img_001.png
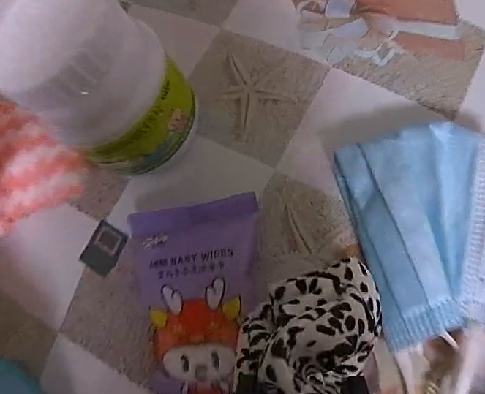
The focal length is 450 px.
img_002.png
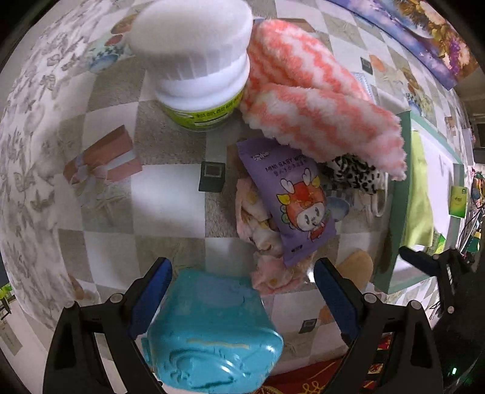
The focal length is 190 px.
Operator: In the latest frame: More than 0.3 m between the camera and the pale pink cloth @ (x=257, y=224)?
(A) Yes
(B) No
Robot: (B)
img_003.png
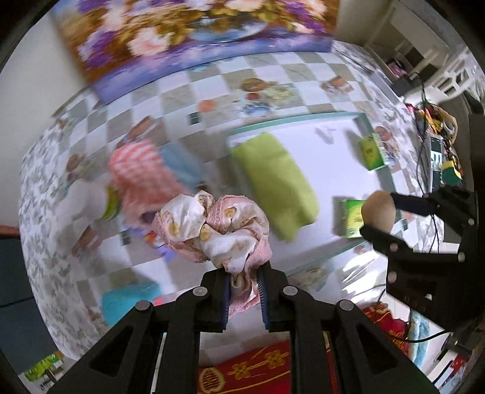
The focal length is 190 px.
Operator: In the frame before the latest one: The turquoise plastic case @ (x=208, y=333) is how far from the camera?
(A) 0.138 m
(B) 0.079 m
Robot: (B)
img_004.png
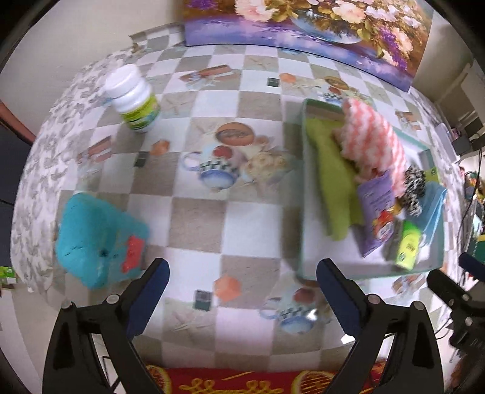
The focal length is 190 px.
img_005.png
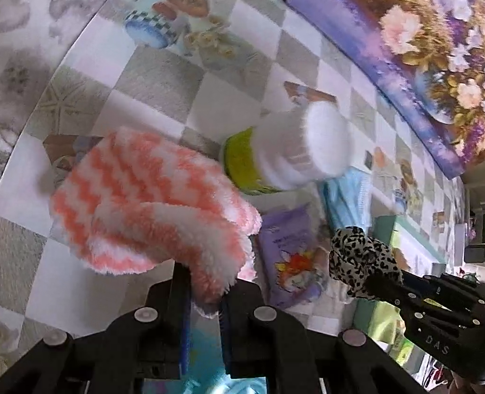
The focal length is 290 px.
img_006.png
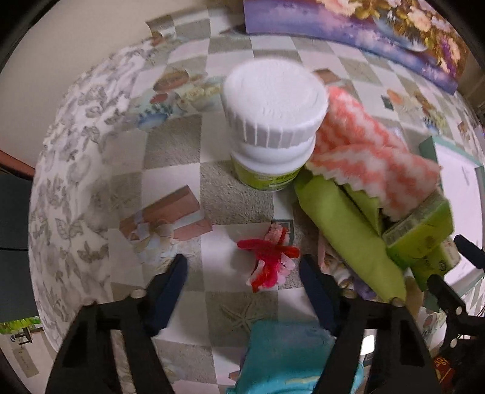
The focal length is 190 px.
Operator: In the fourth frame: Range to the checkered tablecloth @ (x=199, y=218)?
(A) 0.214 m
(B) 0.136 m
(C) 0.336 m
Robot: (A)
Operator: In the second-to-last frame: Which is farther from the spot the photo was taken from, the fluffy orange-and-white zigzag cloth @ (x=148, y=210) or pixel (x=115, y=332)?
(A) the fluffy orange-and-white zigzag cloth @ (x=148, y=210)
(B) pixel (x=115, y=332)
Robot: (A)
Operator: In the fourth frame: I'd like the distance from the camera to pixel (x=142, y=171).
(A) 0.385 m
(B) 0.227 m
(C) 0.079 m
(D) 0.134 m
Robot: (B)
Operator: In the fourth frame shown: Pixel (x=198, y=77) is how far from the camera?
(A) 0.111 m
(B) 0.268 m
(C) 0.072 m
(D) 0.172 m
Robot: (B)
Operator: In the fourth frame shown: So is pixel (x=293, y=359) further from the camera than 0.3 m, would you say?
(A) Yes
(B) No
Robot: (B)
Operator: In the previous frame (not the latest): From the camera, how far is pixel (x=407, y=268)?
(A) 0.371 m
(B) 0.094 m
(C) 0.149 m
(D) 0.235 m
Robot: (A)
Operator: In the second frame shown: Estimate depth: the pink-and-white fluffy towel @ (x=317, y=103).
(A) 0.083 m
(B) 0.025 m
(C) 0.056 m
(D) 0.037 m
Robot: (A)
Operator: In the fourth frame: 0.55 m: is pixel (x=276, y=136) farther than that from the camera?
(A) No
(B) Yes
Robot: (A)
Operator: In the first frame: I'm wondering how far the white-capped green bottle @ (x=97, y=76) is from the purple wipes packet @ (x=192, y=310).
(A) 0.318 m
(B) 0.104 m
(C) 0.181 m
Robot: (B)
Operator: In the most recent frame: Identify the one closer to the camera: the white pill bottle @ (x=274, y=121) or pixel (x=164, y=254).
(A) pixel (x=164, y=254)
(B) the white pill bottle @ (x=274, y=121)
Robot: (B)
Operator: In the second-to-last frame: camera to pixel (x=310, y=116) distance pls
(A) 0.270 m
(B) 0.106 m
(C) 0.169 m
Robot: (C)
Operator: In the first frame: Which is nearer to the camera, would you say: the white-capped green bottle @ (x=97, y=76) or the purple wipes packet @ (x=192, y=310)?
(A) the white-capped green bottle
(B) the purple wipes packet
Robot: (A)
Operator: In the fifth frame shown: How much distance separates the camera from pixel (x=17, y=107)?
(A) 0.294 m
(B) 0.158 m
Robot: (B)
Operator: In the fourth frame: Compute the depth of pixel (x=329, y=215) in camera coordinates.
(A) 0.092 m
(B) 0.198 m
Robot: (B)
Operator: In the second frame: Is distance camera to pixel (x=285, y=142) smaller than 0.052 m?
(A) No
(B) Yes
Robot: (A)
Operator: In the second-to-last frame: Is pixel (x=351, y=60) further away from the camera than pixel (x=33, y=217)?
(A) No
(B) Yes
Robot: (B)
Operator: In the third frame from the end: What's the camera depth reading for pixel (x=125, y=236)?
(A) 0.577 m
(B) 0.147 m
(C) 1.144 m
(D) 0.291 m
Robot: (B)
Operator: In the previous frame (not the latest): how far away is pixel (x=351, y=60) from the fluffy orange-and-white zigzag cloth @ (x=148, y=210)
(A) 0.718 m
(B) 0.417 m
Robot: (B)
